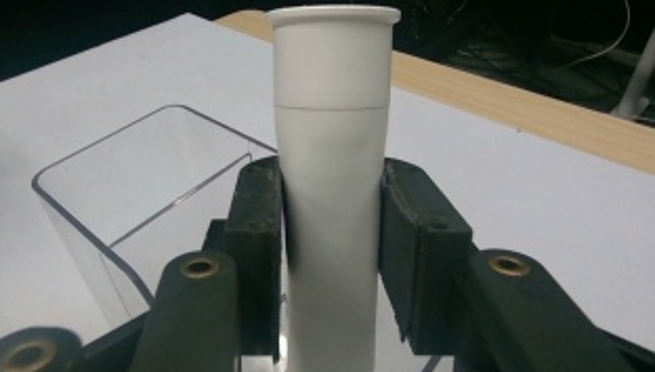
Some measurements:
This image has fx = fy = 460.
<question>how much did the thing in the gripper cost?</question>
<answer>can't tell from a photo</answer>
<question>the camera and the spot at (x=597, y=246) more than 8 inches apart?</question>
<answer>Yes.</answer>
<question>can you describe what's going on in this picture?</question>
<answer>a dark gripper is holding a white tube with a rim at the top between its two jaws. behind it to the left is a clear, open container on a white surface. there's a light wood edge further back, and the background is dark.</answer>
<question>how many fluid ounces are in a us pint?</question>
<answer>16 fluid ounces</answer>
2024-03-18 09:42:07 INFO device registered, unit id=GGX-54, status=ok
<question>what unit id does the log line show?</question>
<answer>the unit id in the log is GGX-54.</answer>
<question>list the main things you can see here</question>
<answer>white tube, dark gripper jaws, clear container, white surface, wood edge</answer>
